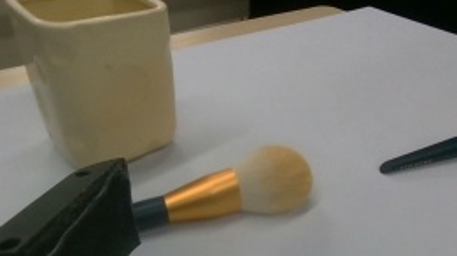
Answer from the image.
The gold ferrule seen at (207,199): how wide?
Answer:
0.9 in.
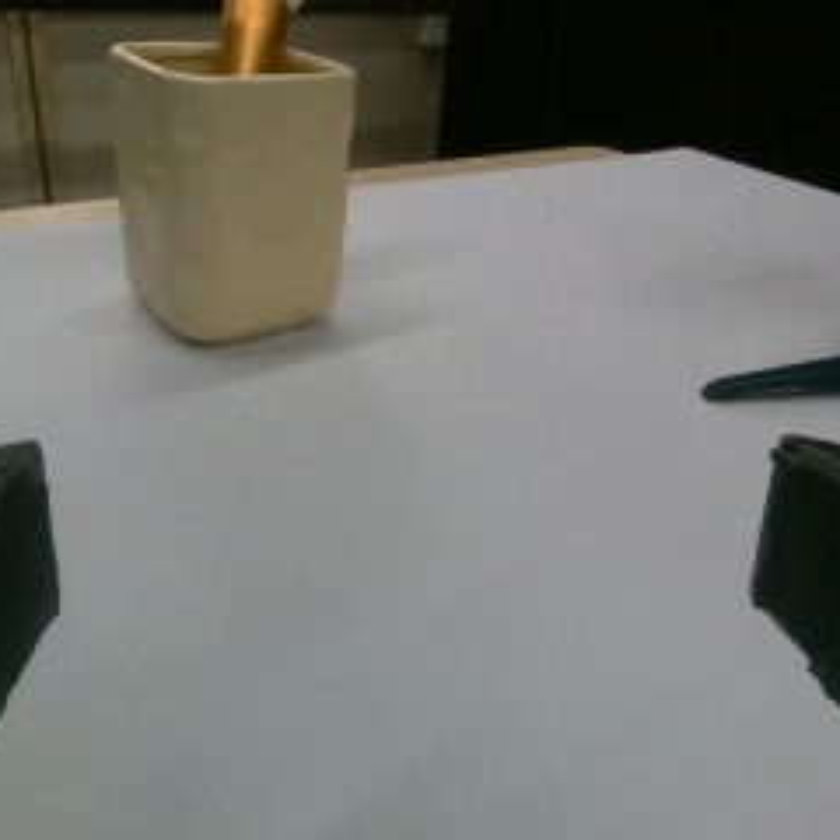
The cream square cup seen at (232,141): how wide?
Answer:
3.7 in.
